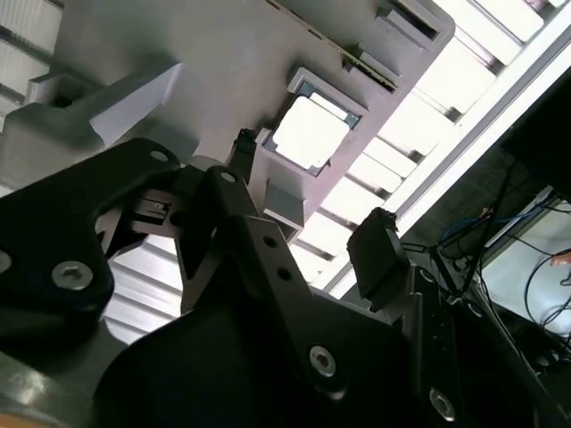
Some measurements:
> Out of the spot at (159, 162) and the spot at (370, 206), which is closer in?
spot at (159, 162)
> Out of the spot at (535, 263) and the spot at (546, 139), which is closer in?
spot at (546, 139)
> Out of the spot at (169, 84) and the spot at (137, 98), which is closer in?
spot at (137, 98)
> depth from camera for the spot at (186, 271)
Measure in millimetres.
107
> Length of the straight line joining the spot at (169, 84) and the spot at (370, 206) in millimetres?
184
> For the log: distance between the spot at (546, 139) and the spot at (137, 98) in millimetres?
1226
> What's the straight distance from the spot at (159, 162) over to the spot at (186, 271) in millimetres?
33
